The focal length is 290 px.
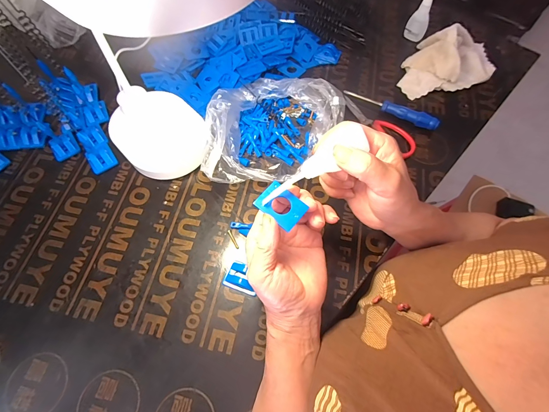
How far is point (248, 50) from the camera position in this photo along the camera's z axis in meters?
0.509

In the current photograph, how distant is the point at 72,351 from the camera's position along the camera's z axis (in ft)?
1.062

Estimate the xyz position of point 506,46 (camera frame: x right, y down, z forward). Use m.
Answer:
(0.417, -0.287, 0.508)

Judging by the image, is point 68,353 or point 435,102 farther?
point 435,102

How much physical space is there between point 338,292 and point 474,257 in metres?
0.149

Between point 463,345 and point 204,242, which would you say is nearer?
point 463,345

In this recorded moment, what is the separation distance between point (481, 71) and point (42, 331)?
732 millimetres

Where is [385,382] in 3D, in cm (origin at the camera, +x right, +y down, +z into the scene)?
(7.9, 12.6, 20.6)

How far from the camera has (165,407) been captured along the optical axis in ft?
0.984

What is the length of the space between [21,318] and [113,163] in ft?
0.719

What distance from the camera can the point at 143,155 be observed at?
1.332 feet

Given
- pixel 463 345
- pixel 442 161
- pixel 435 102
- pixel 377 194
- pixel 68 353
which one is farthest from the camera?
pixel 435 102

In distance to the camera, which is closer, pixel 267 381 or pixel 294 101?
pixel 267 381

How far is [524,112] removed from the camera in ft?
4.807

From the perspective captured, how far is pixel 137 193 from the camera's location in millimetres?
407

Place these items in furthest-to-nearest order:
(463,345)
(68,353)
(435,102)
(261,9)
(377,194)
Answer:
(261,9), (435,102), (68,353), (377,194), (463,345)

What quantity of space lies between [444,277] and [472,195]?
2.104 ft

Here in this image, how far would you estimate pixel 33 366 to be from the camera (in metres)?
0.318

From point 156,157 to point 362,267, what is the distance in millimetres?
316

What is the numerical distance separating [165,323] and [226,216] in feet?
0.483

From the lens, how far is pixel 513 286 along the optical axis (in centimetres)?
20.3

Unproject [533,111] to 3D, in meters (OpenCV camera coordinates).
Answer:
(1.347, -0.492, 1.472)

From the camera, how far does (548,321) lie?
0.172m
